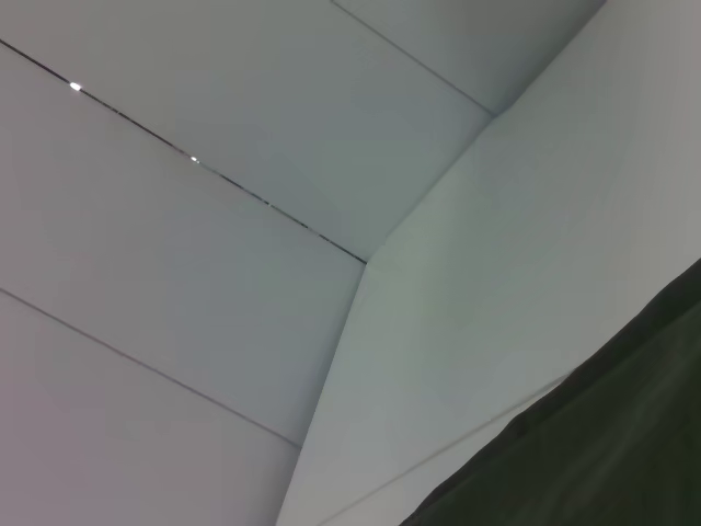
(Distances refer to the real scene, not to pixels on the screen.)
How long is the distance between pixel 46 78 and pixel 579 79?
2.785 ft

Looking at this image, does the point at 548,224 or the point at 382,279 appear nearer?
the point at 548,224

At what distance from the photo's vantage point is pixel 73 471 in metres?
0.883

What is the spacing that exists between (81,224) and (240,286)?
0.266 meters

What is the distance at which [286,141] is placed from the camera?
3.695 ft

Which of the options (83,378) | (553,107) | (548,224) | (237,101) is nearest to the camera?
(548,224)

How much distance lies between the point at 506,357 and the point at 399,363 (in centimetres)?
26.1

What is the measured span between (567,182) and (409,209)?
20.66 inches

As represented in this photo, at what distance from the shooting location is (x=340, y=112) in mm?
1070

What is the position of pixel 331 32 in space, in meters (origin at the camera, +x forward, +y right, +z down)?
(0.982, -0.038, -0.344)

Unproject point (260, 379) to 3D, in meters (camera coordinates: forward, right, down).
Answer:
(1.071, -0.156, 0.184)

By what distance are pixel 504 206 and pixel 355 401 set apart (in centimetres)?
33.2

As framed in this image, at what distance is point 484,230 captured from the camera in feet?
2.639

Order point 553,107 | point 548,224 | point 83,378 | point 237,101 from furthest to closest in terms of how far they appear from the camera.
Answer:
point 237,101 → point 83,378 → point 553,107 → point 548,224

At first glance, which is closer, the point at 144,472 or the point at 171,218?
the point at 144,472

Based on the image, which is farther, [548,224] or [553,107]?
[553,107]

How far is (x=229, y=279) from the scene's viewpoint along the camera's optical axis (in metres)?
1.125

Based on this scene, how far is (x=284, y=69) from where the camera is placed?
103.8 cm

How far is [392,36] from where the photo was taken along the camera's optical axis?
3.181 ft

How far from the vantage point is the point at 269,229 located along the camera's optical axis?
3.959 ft

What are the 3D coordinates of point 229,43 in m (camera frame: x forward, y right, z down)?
(1.026, -0.196, -0.341)

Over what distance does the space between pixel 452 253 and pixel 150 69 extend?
591mm

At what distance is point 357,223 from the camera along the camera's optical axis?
1.216m
